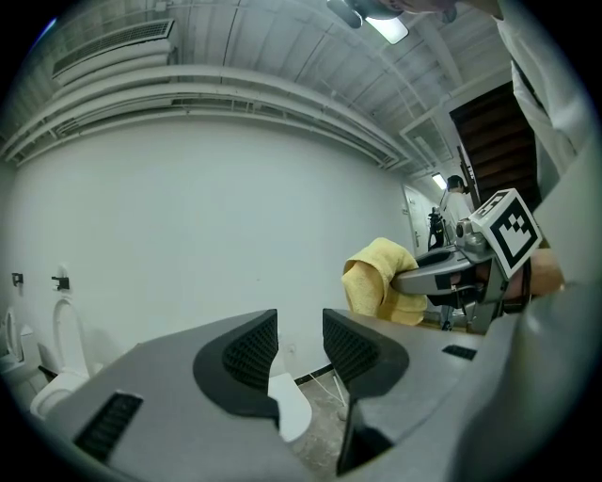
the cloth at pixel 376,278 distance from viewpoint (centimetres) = 15.1
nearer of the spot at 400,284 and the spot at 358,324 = spot at 358,324
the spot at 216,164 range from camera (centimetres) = 101.4
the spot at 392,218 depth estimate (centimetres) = 205.1
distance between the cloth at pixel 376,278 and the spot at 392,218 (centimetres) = 238.9
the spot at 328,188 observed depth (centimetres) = 151.1
